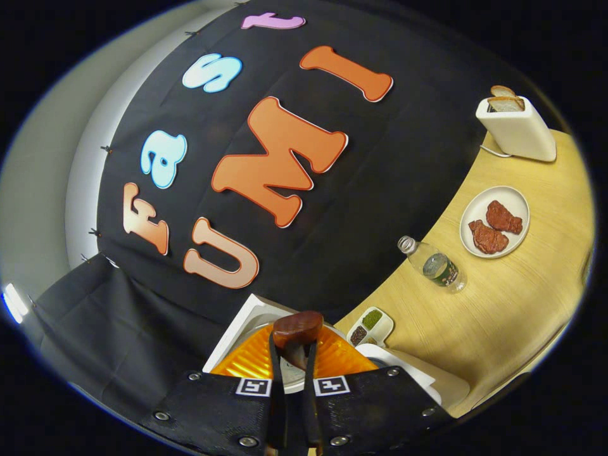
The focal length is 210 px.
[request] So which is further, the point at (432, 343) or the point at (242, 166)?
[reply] The point at (242, 166)
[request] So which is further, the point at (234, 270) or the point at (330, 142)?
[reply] The point at (234, 270)
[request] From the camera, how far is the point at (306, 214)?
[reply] 61.4 centimetres
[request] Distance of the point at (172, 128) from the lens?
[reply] 53.0 centimetres
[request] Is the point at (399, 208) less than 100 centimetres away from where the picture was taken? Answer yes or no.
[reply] Yes
